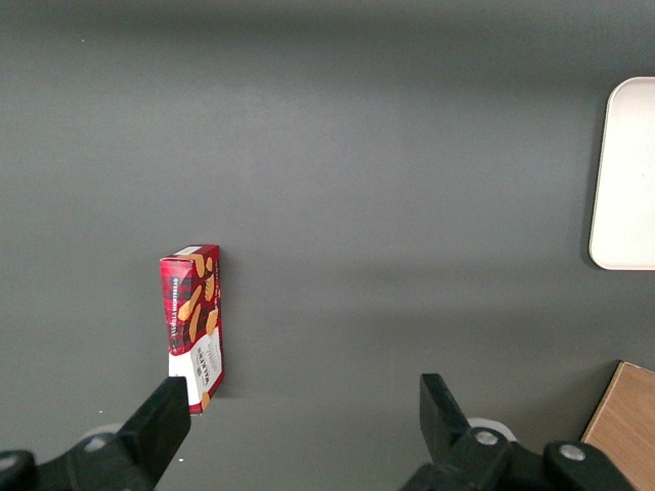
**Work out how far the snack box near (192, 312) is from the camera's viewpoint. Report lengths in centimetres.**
47.0

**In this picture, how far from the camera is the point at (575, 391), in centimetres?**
58.3

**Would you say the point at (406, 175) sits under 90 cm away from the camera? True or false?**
True.

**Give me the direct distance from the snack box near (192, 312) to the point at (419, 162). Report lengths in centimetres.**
34.6

